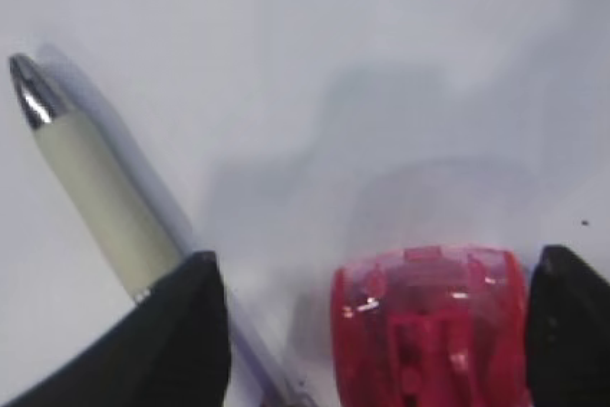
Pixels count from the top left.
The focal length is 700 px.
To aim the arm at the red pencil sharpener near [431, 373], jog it 0.4 inches to the right and 0.9 inches down.
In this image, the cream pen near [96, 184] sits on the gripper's left.
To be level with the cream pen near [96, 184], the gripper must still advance 0.9 inches.
